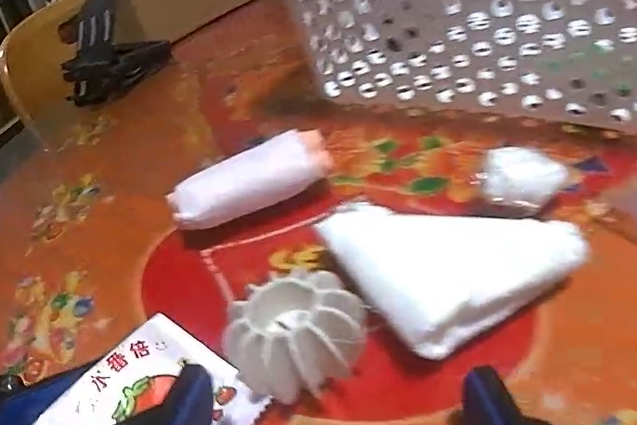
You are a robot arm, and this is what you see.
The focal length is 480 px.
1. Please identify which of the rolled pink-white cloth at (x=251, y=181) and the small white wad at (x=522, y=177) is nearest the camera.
the small white wad
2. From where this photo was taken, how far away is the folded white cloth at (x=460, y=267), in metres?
0.144 m
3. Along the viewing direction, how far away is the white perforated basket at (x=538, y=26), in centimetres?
18.0 cm
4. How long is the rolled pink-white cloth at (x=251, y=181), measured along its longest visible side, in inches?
3.1 in
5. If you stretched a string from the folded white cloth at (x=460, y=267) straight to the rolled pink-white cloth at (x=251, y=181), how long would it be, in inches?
4.2 in
